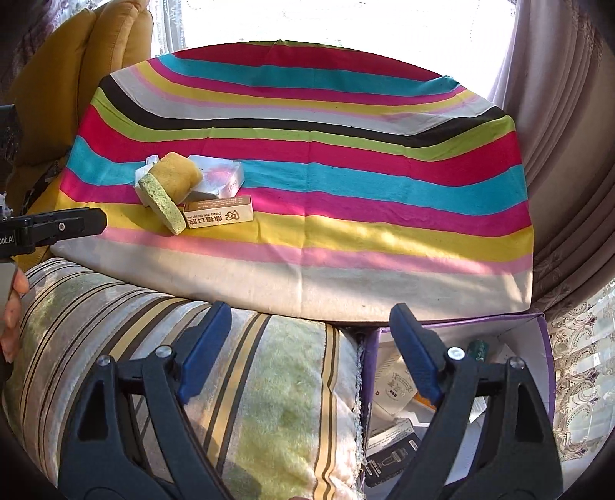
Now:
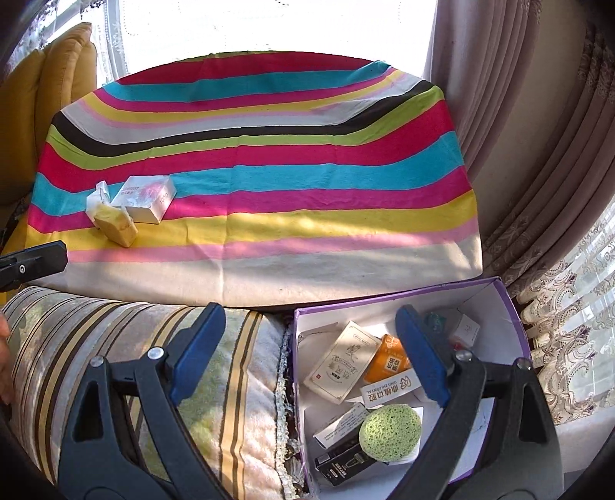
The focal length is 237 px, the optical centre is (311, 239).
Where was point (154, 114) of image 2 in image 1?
[213, 92]
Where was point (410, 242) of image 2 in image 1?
[477, 270]
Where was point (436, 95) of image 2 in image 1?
[509, 125]
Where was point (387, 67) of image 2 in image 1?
[456, 85]
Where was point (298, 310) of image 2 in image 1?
[381, 330]
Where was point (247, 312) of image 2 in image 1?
[324, 325]
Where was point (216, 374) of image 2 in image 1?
[309, 398]
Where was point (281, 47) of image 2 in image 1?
[352, 45]
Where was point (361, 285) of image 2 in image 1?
[437, 308]
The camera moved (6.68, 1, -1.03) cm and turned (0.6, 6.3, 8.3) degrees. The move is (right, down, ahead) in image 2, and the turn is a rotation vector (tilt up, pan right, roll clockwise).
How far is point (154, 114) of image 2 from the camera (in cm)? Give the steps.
Same point in image 1: (213, 92)
Lens distortion: too large to triangulate
Depth by eye ≈ 45.8 cm
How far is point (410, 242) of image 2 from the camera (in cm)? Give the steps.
Same point in image 1: (477, 270)
Lens distortion: too large to triangulate
Depth by eye ≈ 29.2 cm
